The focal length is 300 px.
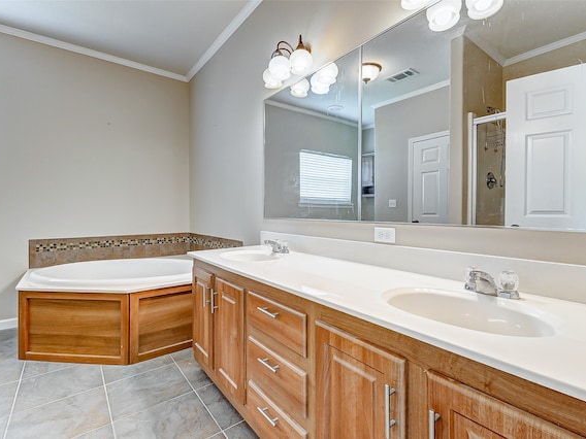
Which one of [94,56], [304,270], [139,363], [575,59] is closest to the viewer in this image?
[575,59]

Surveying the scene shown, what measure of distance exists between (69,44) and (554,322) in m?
4.33

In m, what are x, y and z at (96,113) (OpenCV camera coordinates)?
(-2.13, -1.15, 3.35)

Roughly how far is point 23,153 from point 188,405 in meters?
2.91

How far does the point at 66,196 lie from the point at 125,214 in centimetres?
57

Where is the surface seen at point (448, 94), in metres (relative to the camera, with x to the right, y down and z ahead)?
(0.68, -0.55, 1.29)

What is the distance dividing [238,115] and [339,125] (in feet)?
4.22

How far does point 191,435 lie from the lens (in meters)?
1.51

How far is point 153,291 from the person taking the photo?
2.31 metres

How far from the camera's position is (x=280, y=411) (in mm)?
1216

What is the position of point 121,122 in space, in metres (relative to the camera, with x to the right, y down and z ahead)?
(-1.95, -1.11, 3.50)

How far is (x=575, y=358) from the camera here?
55 cm

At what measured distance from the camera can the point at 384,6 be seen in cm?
154

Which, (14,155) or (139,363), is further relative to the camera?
(14,155)

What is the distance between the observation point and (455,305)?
1.00m

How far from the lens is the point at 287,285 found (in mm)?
1137

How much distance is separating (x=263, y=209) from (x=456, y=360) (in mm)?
1959

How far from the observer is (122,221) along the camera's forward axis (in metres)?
3.54

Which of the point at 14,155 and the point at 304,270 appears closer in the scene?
the point at 304,270

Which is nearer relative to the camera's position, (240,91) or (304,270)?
(304,270)

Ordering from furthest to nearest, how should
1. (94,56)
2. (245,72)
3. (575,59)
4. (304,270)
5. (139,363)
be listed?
(94,56) > (245,72) > (139,363) > (304,270) > (575,59)

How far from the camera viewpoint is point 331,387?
97 centimetres

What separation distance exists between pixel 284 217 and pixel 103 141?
96.9 inches
